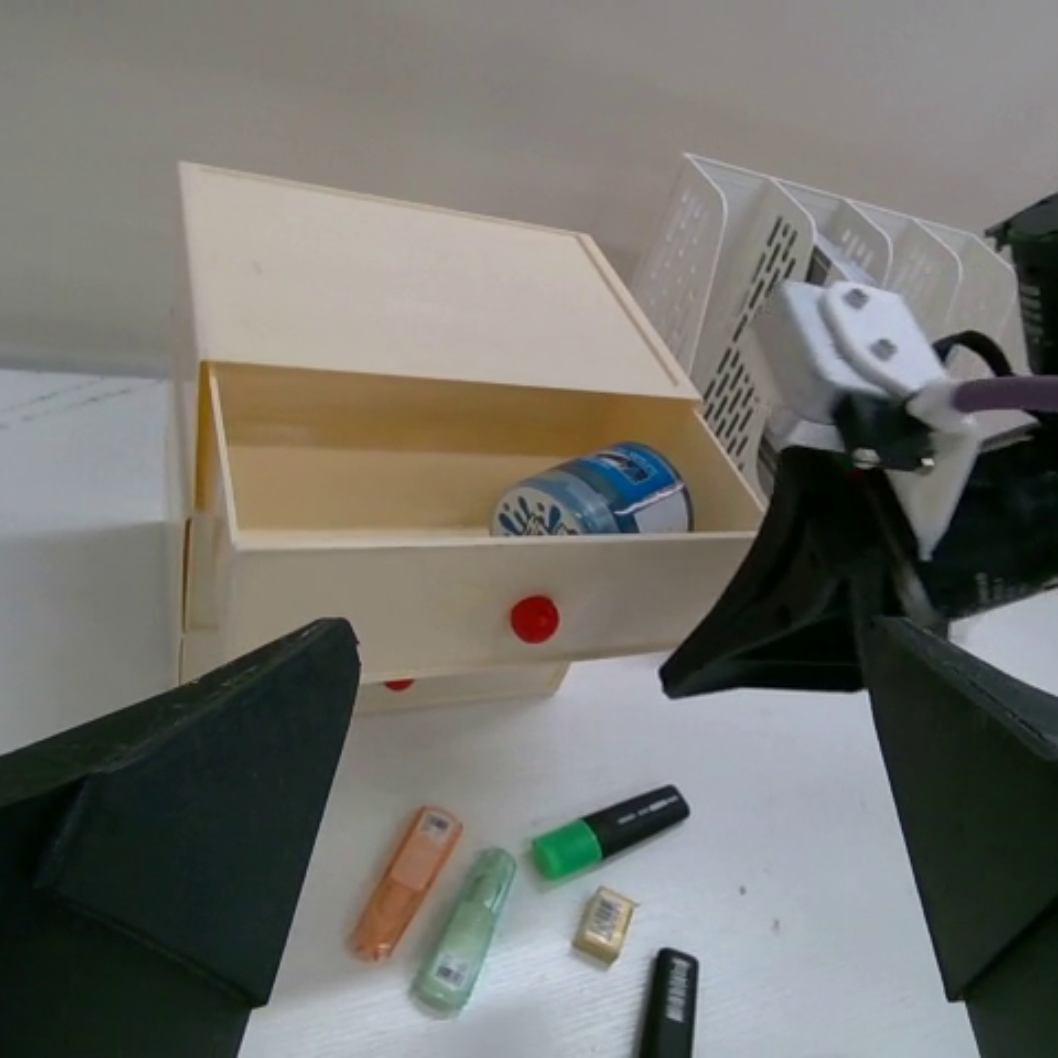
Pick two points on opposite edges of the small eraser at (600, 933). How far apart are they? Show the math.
True span ≈ 3.3 cm
Edge pixels: (590, 955), (620, 895)
Apparent span = sqrt((620 - 590)^2 + (955 - 895)^2) = 67 px
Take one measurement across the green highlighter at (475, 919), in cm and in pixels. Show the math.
True span ≈ 8.3 cm
Edge pixels: (434, 1005), (507, 854)
Apparent span = sqrt((507 - 434)^2 + (1005 - 854)^2) = 168 px
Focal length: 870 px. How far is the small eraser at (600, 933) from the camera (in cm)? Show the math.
Distance from the camera = focal length * true span / apparent span = 870 * 3.3 / 67 = 42.9 cm
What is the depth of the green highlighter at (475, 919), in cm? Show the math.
Distance from the camera = focal length * true span / apparent span = 870 * 8.3 / 168 = 43.0 cm
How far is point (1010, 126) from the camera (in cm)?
84.2
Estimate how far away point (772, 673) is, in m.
0.329
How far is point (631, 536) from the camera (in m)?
0.336
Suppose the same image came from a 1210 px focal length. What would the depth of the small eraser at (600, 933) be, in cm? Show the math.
Distance from the camera = focal length * true span / apparent span = 1210 * 3.3 / 67 = 59.6 cm
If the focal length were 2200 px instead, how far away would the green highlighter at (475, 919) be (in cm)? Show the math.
Distance from the camera = focal length * true span / apparent span = 2200 * 8.3 / 168 = 108.7 cm
